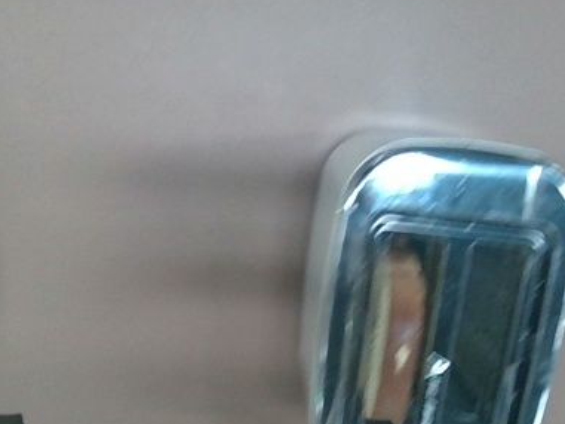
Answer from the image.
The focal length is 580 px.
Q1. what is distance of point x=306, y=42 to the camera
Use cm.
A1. It's 52.3 centimeters away.

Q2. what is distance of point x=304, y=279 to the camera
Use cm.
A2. It's 56.1 centimeters away.

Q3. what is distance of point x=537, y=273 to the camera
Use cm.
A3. It's 37.4 centimeters away.

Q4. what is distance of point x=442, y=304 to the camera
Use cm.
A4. It's 37.8 centimeters away.

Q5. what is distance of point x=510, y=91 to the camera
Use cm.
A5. It's 53.4 centimeters away.

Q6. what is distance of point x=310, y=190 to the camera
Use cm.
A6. It's 54.7 centimeters away.

